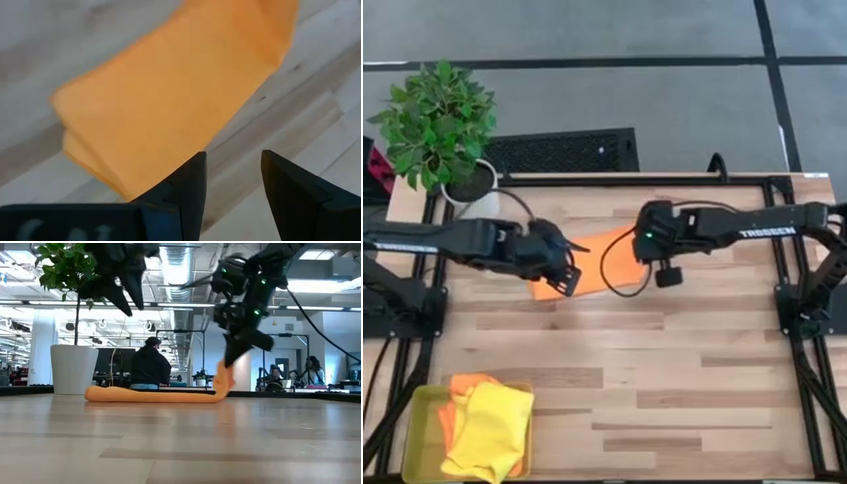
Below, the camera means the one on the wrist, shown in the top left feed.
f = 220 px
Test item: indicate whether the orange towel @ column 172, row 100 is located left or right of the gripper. Easy: left.
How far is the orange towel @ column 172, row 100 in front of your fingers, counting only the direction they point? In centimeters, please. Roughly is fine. 17 cm along the approach axis.
